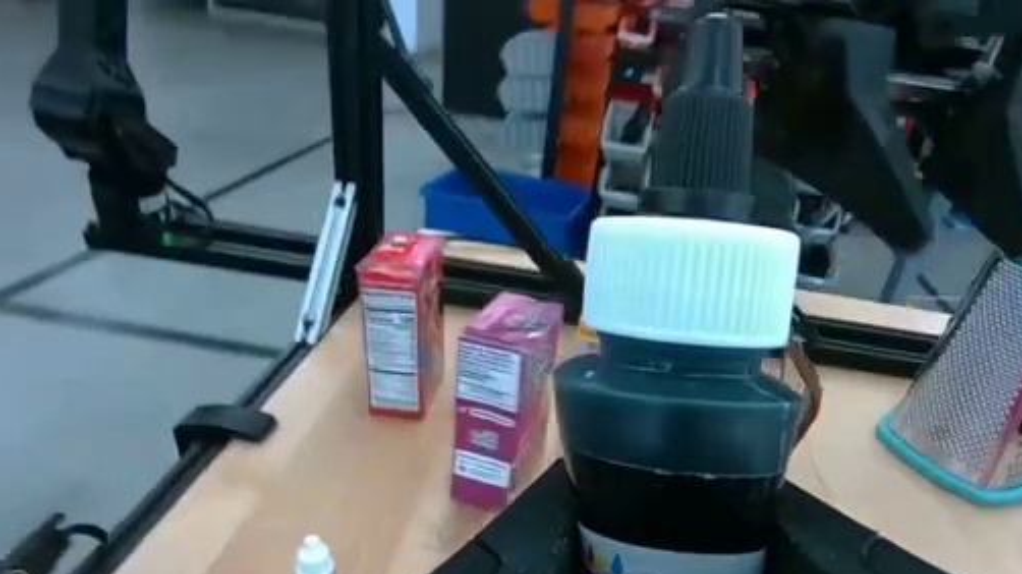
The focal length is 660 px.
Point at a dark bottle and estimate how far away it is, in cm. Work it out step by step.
Pixel: (676, 420)
Edge pixels: (571, 474), (782, 474)
Apparent span = 782 - 571 = 211 px
True span ~ 2.6 cm
Depth = focal length * true span / apparent span = 660 * 2.6 / 211 = 8.1 cm
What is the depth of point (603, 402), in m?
0.078
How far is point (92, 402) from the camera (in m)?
1.739
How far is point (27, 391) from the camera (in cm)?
174.3
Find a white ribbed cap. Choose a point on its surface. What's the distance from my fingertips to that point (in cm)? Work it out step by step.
Where the fingertips would meet: pixel (646, 483), depth ~ 10.9 cm
White ribbed cap: pixel (691, 277), depth ~ 7.4 cm
Ahead = object depth - fingertip depth = 7.4 - 10.9 = -3.5 cm
Right of the fingertips ~ 0.2 cm
Down from the fingertips ~ -2.9 cm
Total distance = sqrt(ahead**2 + right**2 + down**2) = sqrt((-3.5)**2 + 0.2**2 + (-2.9)**2) = 4.5 cm
